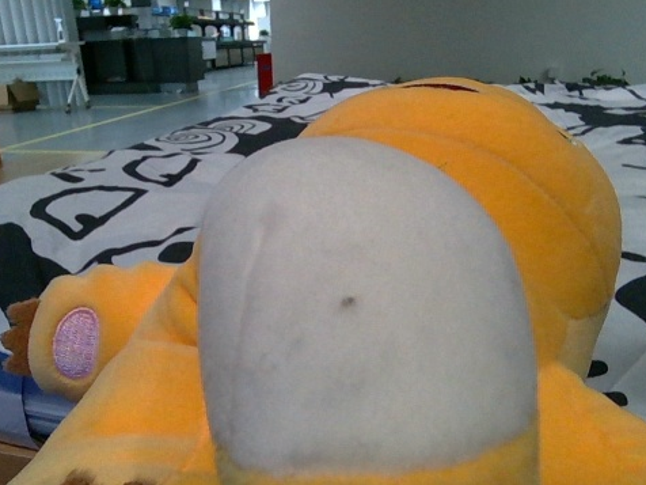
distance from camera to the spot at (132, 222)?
~427 mm
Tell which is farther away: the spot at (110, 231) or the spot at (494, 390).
the spot at (110, 231)
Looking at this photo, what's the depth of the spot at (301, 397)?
~78 mm
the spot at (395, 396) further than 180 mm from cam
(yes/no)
no
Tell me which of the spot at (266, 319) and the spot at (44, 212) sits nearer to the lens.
the spot at (266, 319)
